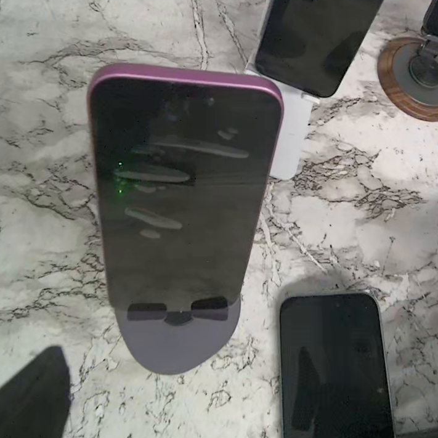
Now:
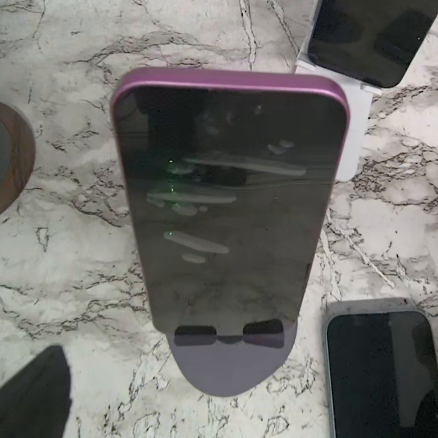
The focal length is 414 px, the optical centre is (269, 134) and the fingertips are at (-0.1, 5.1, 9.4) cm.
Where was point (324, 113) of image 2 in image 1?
[259, 102]
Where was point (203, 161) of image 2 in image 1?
[163, 143]
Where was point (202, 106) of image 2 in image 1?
[165, 97]
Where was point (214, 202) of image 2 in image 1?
[171, 181]
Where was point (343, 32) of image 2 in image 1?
[287, 47]
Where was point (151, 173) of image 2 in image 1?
[118, 153]
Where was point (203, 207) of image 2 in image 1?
[161, 186]
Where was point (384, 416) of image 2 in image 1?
[328, 387]
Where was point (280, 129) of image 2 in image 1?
[228, 120]
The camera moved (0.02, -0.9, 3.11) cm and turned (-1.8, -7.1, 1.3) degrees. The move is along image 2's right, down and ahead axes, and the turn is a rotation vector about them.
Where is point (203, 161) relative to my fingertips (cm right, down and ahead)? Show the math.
In image 1: (163, 143)
Lens distortion: small
With the camera's turn undone = (163, 143) rotated by (1.8, 7.1, -1.3) degrees = (216, 132)
Disparity in y = 132 − 161 = -29 px
Pixels from centre = 132 − 134 = -2 px
Depth = (focal length × move down − pixels from centre × move ahead) ÷ disparity = (414 × (-0.9) − (-2) × 3.11) ÷ (-29) = (-372.6 − (-6.22)) ÷ (-29) = -366.38 ÷ (-29) = 12.6 cm
Right of the camera = (x − centre x) × depth ÷ focal length = (203 − 269) × 12.6 ÷ 414 = -2.0 cm
Down from the camera = (y − centre y) × depth ÷ focal length = (161 − 134) × 12.6 ÷ 414 = 0.8 cm
Offset = (right, down, depth) − fingertips = (-2.0, 0.8, 12.6) − (-0.1, 5.1, 9.4) = (-1.9, -4.3, 3.2) cm
Between the fingers? no
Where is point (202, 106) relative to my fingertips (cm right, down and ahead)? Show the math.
In image 1: (165, 97)
Lens distortion: small
With the camera's turn undone = (165, 97) rotated by (1.8, 7.1, -1.3) degrees = (217, 87)
Disparity in y = 87 − 106 = -19 px
Pixels from centre = 87 − 134 = -47 px
Depth = (focal length × move down − pixels from centre × move ahead) ÷ disparity = (414 × (-0.9) − (-47) × 3.11) ÷ (-19) = (-372.6 − (-146.17)) ÷ (-19) = -226.43 ÷ (-19) = 11.9 cm
Right of the camera = (x − centre x) × depth ÷ focal length = (202 − 269) × 11.9 ÷ 414 = -1.9 cm
Down from the camera = (y − centre y) × depth ÷ focal length = (106 − 134) × 11.9 ÷ 414 = -0.8 cm
Offset = (right, down, depth) − fingertips = (-1.9, -0.8, 11.9) − (-0.1, 5.1, 9.4) = (-1.8, -5.9, 2.5) cm
Between the fingers? no
